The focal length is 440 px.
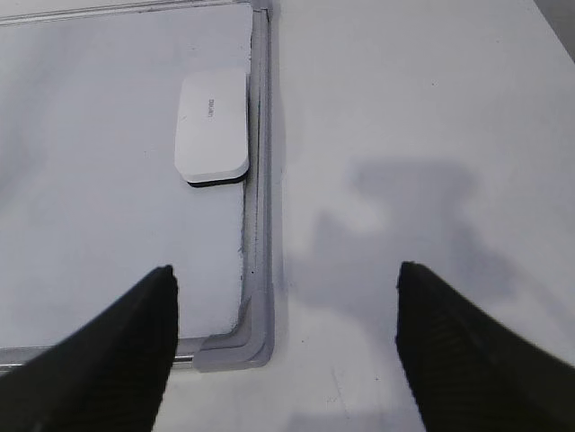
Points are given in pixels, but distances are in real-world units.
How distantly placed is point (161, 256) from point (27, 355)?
0.355 feet

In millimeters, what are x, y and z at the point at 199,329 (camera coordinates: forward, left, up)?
(296, 61, -87)

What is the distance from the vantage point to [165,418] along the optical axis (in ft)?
0.922

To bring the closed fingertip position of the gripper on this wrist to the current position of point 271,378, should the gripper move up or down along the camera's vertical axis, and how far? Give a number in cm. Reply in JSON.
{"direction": "down", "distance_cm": 9.2}

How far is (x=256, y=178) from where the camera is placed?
1.227 ft

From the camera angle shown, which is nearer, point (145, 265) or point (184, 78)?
point (145, 265)

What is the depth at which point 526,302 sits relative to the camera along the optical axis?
0.307 metres

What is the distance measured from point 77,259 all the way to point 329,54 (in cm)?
32.3

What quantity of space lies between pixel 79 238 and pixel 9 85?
243 mm

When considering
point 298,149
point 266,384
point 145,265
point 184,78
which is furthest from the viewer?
point 184,78

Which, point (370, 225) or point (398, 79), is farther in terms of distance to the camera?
point (398, 79)

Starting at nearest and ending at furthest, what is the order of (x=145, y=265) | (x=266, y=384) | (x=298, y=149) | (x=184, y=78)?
(x=266, y=384)
(x=145, y=265)
(x=298, y=149)
(x=184, y=78)

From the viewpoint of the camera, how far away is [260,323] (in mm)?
294

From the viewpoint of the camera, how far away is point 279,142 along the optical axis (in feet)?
1.349

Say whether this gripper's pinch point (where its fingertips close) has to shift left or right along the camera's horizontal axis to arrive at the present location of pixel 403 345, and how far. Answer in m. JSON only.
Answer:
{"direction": "right", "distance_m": 0.031}

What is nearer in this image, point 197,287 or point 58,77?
point 197,287

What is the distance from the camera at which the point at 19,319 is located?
320 millimetres

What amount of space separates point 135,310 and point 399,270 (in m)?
0.263

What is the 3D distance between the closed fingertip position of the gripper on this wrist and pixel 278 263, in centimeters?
21.8

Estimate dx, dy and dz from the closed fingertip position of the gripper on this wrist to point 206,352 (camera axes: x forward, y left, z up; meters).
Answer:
(0.164, 0.053, -0.073)

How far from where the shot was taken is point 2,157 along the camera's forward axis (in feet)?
1.376

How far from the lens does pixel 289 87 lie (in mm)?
456

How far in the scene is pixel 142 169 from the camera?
1.297 ft

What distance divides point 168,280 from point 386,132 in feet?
1.092

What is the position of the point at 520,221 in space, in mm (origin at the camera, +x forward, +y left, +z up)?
(344, -179, -17)

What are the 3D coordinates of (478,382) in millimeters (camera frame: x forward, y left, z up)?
(75, -32, -31)

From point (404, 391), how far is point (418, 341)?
7.93 inches
